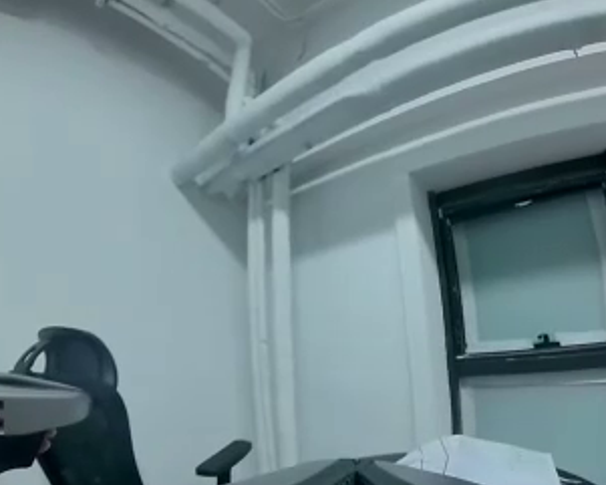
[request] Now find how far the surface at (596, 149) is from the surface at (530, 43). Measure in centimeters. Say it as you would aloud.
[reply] sixty centimetres
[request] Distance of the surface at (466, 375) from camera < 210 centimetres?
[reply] yes
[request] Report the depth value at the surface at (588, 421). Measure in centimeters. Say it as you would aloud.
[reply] seventy-nine centimetres
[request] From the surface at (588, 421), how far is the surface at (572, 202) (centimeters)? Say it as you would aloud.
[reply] one hundred centimetres
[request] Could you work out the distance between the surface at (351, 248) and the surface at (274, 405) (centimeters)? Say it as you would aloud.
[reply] eighty-two centimetres
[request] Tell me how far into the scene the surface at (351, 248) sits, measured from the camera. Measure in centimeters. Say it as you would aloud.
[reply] one hundred forty-three centimetres
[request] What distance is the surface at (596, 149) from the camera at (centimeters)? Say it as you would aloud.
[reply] ninety-six centimetres
